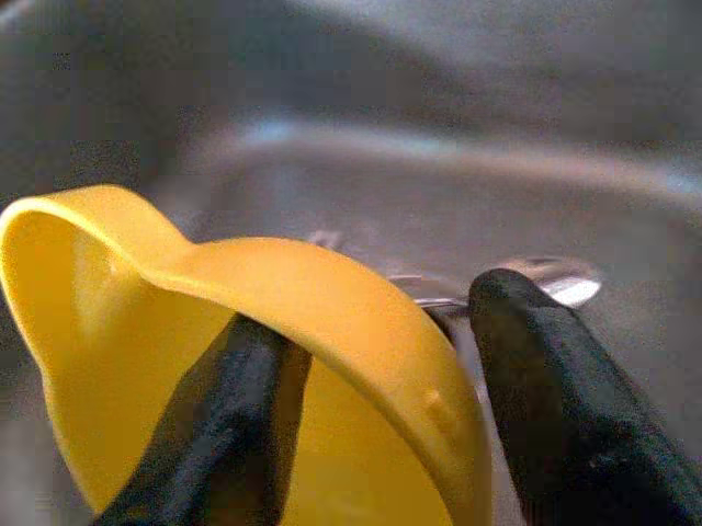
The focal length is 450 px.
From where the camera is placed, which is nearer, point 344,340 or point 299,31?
point 344,340

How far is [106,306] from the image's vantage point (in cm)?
11.0

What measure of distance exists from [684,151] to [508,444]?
0.260 metres

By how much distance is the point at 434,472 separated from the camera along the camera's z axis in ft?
0.222

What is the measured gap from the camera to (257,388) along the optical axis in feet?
0.203

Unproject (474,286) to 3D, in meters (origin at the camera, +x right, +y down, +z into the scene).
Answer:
(0.028, 0.007, 0.097)

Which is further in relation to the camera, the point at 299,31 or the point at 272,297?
the point at 299,31

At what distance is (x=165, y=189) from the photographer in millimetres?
293

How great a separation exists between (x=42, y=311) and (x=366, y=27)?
223mm

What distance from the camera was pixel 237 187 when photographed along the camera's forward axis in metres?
0.303

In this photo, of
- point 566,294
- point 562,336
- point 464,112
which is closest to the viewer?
point 562,336

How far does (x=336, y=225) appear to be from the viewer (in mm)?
285

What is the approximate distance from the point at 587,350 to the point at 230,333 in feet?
0.179

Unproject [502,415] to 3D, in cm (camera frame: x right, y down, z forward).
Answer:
(2.8, 2.9, 7.9)

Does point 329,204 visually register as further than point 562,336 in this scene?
Yes

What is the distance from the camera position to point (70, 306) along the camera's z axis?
0.110m

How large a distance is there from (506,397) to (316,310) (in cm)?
3.8

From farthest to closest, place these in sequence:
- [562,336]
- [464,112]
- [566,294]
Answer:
[464,112]
[566,294]
[562,336]

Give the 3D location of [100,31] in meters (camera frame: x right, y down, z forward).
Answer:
(-0.131, -0.119, 0.230)

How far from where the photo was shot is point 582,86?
0.241 meters

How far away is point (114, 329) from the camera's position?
0.112 meters

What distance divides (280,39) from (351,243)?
134 millimetres

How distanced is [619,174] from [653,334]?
102 mm
